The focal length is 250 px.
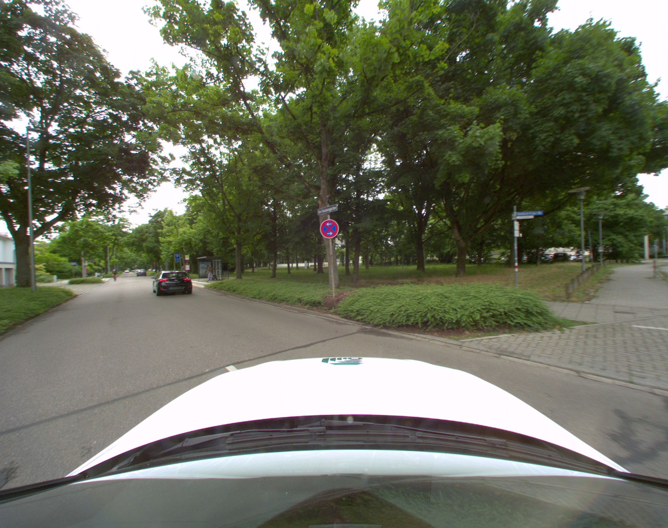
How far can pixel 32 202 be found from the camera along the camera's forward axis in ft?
43.9

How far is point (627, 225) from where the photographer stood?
2552 cm

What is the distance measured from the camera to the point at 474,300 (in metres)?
5.52

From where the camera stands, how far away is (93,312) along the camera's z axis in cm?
998

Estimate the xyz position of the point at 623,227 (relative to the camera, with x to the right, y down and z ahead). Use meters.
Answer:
(29.25, -3.54, 25.64)

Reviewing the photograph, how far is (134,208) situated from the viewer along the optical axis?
2048cm

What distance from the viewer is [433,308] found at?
216 inches

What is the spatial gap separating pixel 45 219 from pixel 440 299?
857 inches

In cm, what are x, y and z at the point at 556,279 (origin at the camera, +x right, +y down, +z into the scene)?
(1081, 84, 1243)

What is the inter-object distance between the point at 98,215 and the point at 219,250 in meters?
14.4

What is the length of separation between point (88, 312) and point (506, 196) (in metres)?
19.8

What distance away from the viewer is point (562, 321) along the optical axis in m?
5.38

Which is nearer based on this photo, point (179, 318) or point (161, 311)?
point (179, 318)

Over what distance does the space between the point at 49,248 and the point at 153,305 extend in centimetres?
3365

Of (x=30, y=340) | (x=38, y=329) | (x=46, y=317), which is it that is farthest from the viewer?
(x=46, y=317)

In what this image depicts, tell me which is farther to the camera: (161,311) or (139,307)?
(139,307)

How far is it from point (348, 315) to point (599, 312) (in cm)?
628

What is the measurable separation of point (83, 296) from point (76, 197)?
22.1 ft

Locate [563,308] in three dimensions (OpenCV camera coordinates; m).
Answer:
(6.15, 1.24, 6.83)

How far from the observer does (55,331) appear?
6.86 meters

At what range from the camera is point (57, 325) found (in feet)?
25.1

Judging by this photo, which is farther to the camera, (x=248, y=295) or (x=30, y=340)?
(x=248, y=295)

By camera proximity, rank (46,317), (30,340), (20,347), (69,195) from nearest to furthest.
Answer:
1. (20,347)
2. (30,340)
3. (46,317)
4. (69,195)
